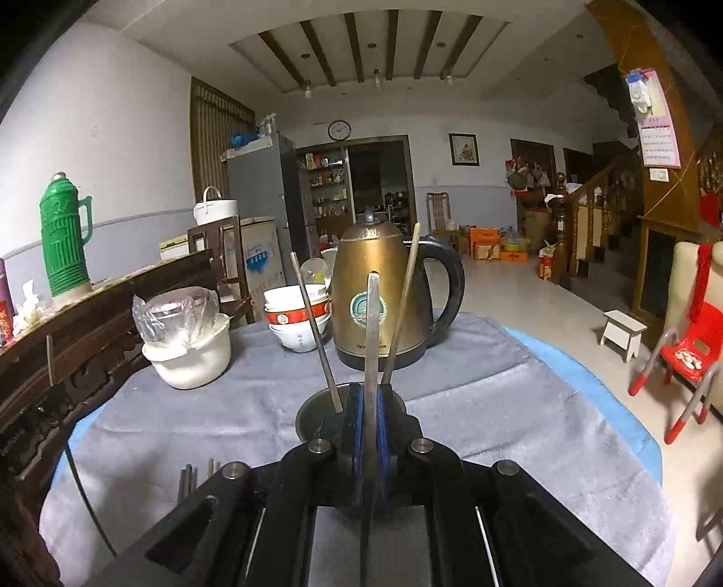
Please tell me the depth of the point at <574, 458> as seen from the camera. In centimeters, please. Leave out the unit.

19.9

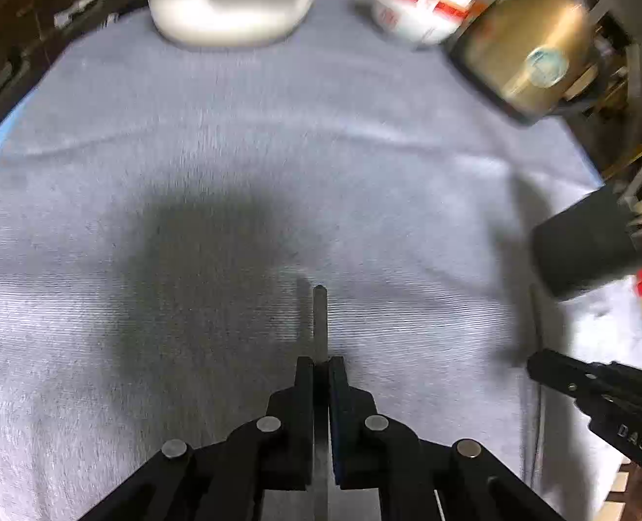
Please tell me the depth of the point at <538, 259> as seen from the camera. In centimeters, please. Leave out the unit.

20.3

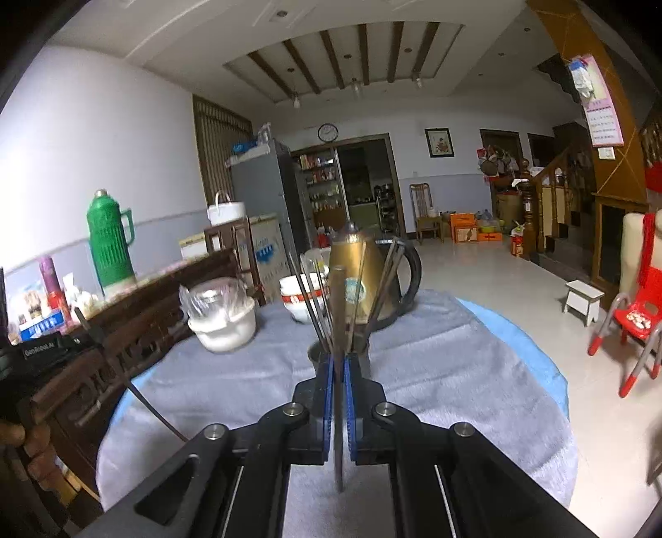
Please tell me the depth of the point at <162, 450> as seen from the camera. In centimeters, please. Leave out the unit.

27.5

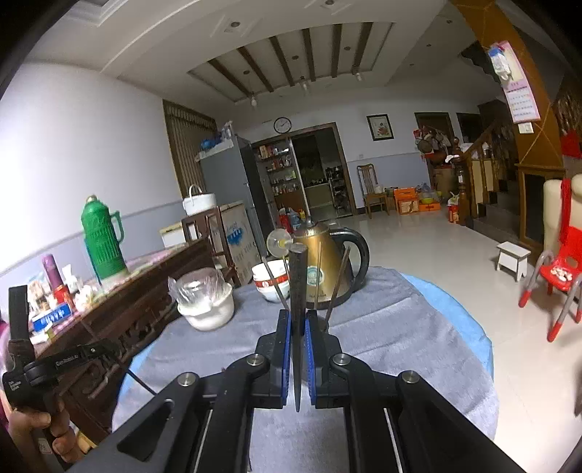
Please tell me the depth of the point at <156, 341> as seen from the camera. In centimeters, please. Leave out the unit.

57.0

